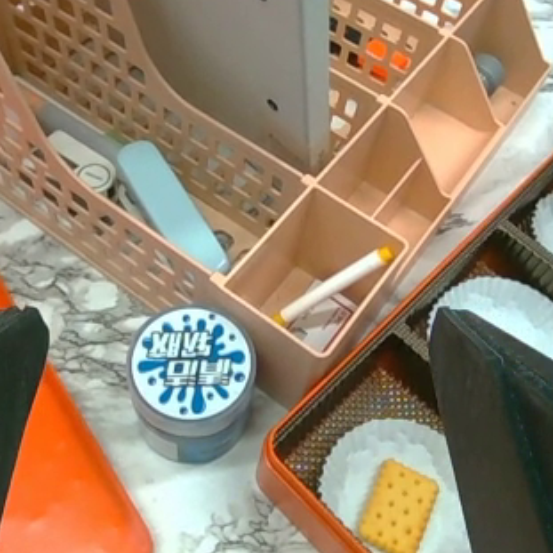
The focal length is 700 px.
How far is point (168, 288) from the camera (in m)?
0.395
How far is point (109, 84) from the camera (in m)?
0.437
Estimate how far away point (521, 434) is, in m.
0.100
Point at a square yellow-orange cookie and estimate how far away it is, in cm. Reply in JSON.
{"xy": [397, 509], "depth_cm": 36.7}
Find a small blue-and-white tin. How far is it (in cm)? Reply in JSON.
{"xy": [191, 374], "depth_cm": 34.0}
